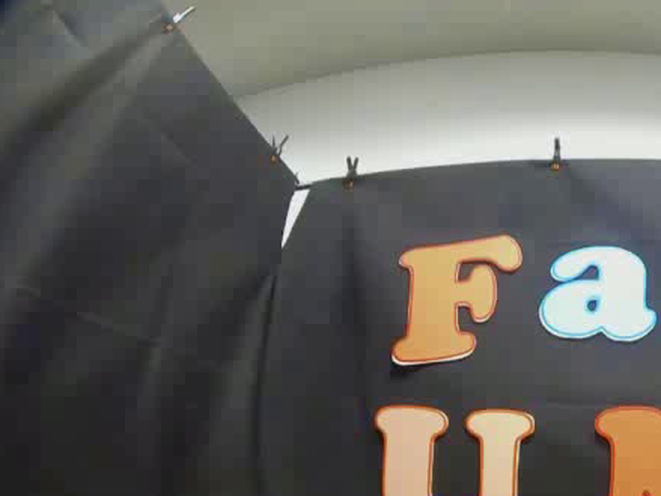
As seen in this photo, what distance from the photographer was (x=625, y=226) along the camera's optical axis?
837 millimetres

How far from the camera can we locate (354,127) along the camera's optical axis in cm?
248.8

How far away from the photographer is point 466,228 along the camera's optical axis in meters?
1.044

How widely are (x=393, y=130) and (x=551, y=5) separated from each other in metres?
1.086

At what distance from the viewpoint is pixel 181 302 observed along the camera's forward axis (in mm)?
944

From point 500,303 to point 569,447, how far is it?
0.349 metres

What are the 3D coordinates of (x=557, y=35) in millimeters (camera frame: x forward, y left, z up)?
(2204, -1011, 1371)

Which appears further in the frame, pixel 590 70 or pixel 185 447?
pixel 590 70

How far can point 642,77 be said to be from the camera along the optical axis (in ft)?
6.185

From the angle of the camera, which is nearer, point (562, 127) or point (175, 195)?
point (175, 195)

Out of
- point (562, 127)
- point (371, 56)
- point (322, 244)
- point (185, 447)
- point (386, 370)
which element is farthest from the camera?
point (371, 56)

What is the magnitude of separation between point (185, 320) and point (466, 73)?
6.728 ft

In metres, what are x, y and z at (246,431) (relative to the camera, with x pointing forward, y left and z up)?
(0.910, 0.196, -0.387)

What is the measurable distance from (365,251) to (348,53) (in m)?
2.073

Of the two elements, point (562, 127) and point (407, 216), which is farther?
point (562, 127)

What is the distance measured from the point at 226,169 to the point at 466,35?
187.9 cm

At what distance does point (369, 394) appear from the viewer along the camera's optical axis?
3.193 ft

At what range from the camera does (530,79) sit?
2149mm

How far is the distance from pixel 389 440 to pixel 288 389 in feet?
0.846

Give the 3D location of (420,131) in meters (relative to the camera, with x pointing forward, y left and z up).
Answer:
(2.257, -0.380, 0.630)

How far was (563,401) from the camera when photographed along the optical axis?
72.2 cm

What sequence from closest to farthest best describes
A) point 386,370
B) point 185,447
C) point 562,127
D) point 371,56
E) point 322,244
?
point 185,447 → point 386,370 → point 322,244 → point 562,127 → point 371,56

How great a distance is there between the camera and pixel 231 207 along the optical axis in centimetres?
117.6
